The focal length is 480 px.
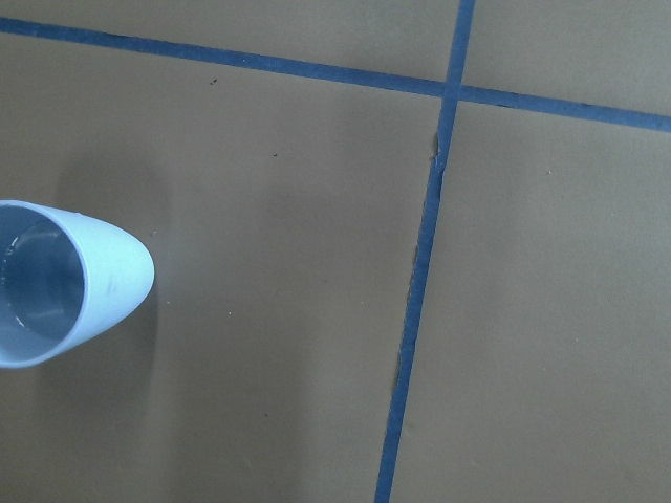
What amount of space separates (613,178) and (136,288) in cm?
31.3

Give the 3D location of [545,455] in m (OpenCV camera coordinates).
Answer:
(0.140, 0.138, 0.324)

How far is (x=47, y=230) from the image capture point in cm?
28.4

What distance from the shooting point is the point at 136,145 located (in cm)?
33.0

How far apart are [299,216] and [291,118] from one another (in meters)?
0.066

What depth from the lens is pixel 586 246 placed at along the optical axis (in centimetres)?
32.1

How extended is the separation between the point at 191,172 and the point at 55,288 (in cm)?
11.3

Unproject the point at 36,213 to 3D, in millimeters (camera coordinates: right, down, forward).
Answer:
(-156, -19, 251)

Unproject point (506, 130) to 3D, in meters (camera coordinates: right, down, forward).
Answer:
(0.113, -0.079, 0.321)

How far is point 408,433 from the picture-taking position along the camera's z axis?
1.074ft

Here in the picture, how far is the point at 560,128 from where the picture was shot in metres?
0.320

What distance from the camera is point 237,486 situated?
332mm

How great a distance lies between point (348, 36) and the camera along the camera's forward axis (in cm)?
32.4

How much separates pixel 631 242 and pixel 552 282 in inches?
2.29

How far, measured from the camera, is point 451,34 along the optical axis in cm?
32.1

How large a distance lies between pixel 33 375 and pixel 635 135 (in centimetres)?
43.9

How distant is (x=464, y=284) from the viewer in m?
0.324
